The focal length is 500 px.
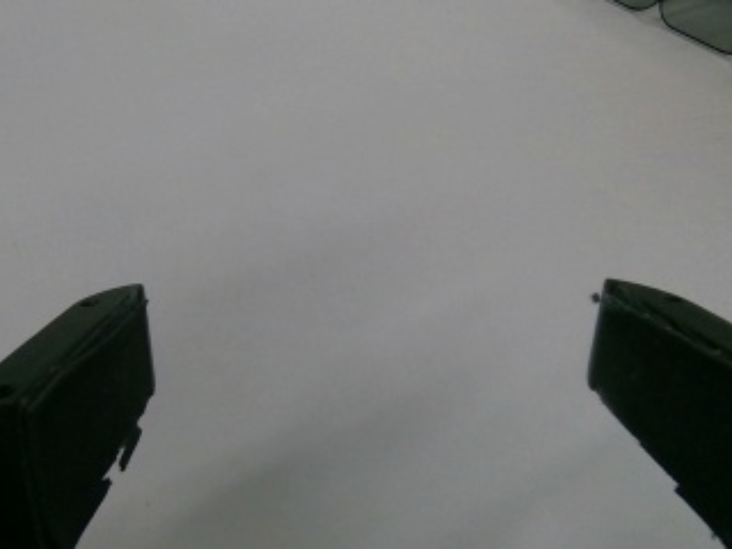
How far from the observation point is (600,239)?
19.1cm

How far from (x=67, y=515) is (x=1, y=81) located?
0.845 feet

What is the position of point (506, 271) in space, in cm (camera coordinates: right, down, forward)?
(4.8, -0.1, 17.9)

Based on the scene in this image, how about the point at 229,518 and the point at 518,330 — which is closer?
the point at 229,518

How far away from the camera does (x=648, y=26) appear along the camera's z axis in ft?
0.986

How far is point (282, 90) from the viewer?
0.240 meters

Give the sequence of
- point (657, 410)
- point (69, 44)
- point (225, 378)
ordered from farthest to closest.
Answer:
point (69, 44) → point (225, 378) → point (657, 410)

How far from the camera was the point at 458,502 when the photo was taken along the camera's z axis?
129 millimetres

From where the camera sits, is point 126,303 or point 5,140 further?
point 5,140

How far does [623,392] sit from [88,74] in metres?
0.270

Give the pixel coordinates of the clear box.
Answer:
(730, 17)

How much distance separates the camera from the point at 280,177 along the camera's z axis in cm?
20.1

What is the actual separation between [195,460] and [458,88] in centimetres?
20.7

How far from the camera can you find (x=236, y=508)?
0.123 m

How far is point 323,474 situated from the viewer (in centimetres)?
13.0

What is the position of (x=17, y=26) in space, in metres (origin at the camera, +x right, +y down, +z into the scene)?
(-0.202, -0.144, 0.267)

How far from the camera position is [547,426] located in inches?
5.67

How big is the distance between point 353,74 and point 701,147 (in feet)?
0.527
